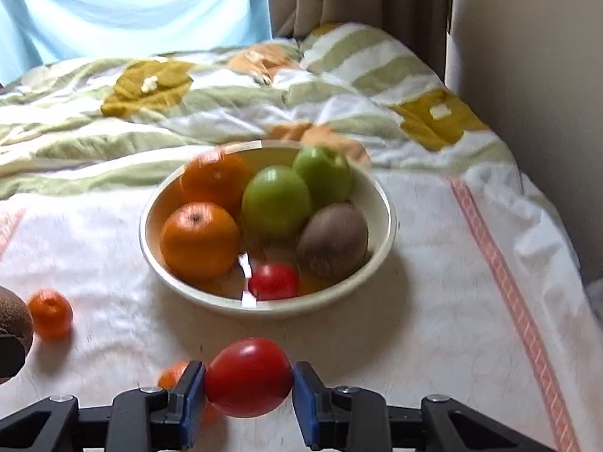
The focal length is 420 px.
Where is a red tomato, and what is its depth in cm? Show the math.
Pixel: (250, 376)
Opposite edges: (218, 409), (280, 348)
Size in the image = sqrt((280 - 218)**2 + (409 - 348)**2) = 87 px
Actual size ~ 2.9 cm
Distance = focal length * actual size / size in the image = 420 * 2.9 / 87 = 14.0 cm
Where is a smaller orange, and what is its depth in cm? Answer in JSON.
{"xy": [50, 309], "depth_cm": 28.1}
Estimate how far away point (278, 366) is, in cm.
13.4
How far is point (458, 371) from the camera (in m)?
0.249
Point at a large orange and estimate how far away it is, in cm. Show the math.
Pixel: (201, 236)
Opposite edges: (160, 242), (240, 242)
Size in the image = 240 - 160 = 80 px
Actual size ~ 5.8 cm
Distance = focal length * actual size / size in the image = 420 * 5.8 / 80 = 30.4 cm
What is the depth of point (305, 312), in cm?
27.7
